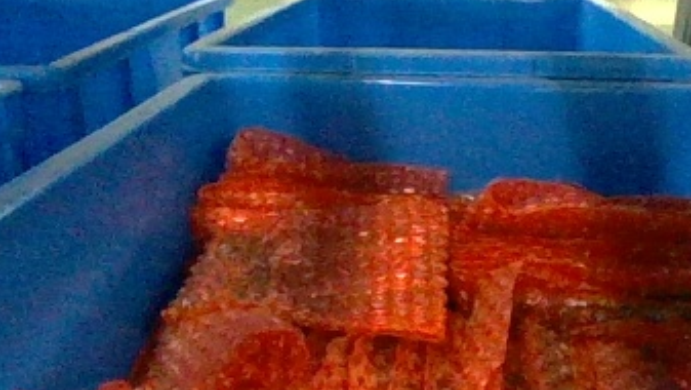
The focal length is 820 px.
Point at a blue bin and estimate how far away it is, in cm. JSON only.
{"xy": [534, 35], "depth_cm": 97.8}
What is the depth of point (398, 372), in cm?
36.8
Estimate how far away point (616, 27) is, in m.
0.774
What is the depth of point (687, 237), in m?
0.456
